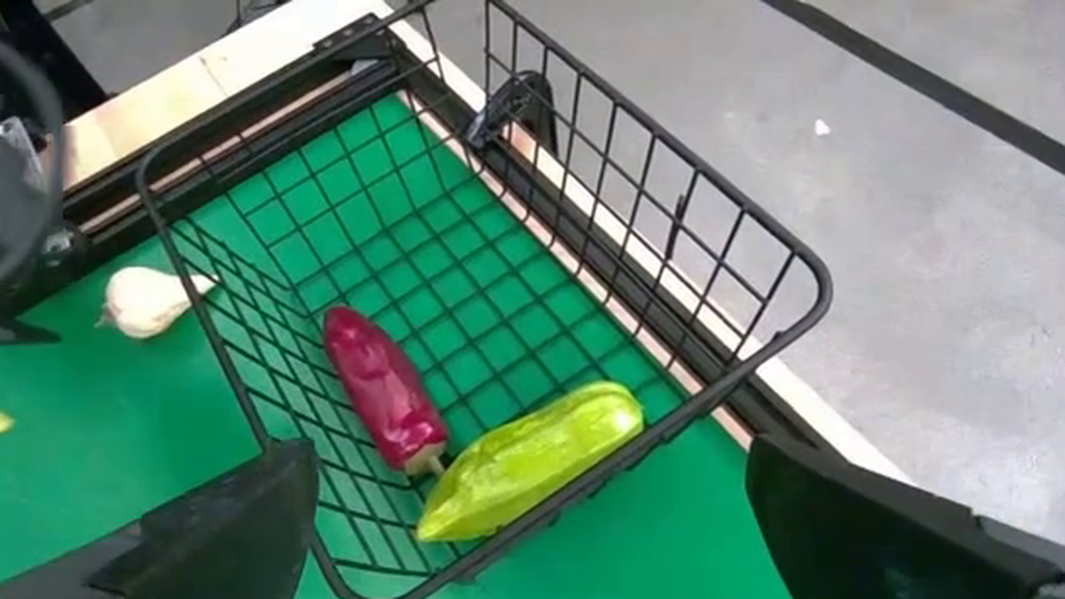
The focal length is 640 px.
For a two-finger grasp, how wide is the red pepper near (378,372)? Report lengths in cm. 4.0 centimeters.
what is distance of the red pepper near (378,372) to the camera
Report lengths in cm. 36.7 centimeters.
